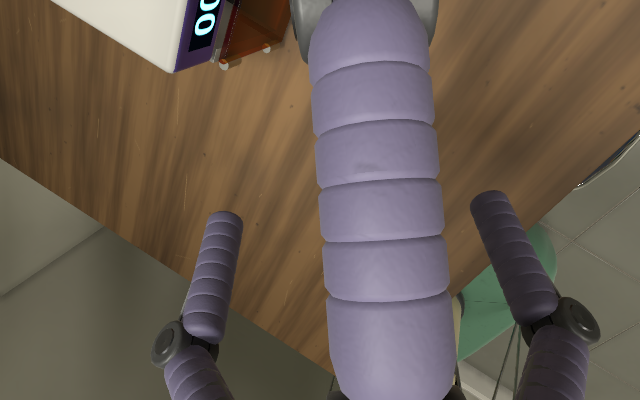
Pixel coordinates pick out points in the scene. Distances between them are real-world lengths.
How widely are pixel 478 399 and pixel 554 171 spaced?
1329mm

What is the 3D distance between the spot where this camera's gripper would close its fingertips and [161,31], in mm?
106

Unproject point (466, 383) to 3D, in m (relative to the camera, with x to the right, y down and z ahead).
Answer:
(0.498, 0.624, 1.324)

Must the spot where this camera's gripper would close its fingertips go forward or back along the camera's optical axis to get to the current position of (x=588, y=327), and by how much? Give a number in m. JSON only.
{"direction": "back", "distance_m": 0.022}

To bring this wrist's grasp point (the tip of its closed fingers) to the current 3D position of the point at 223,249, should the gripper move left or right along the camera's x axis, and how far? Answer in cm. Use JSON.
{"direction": "left", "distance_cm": 4.4}

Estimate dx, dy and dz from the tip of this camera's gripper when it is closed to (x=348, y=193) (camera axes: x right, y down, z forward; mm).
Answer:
(-8, 16, -90)

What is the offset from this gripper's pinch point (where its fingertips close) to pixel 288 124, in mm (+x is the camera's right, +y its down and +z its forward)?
(-35, -42, 170)

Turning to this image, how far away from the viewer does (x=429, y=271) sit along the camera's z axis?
3.8 cm

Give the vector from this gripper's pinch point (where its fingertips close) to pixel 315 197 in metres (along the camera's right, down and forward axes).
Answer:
(-0.014, 0.014, 0.196)

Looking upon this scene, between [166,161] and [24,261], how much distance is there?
0.852 m

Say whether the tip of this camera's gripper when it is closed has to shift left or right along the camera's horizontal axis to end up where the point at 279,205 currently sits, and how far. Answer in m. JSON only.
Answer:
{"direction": "left", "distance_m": 0.046}

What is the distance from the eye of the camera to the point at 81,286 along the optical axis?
1.048 metres

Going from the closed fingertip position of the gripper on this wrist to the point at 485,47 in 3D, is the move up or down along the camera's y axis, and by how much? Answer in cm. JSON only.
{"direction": "up", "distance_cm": 7.3}

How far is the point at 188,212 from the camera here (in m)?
0.391

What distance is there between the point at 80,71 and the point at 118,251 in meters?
0.942

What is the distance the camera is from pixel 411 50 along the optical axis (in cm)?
4.0

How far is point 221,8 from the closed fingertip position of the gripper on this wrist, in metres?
0.110

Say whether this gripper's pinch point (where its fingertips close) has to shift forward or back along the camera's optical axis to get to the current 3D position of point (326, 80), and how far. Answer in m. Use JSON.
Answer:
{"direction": "back", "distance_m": 0.089}

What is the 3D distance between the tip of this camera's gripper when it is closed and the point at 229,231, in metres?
0.053

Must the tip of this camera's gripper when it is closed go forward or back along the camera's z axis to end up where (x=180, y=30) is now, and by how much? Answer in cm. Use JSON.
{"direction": "forward", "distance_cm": 3.8}
